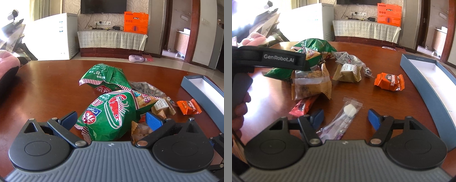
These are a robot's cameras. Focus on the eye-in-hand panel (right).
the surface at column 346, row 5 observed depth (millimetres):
1747
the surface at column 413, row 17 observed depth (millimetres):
1400
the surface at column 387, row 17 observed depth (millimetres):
1347
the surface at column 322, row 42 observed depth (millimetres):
267
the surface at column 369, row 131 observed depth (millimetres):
141
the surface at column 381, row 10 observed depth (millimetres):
1301
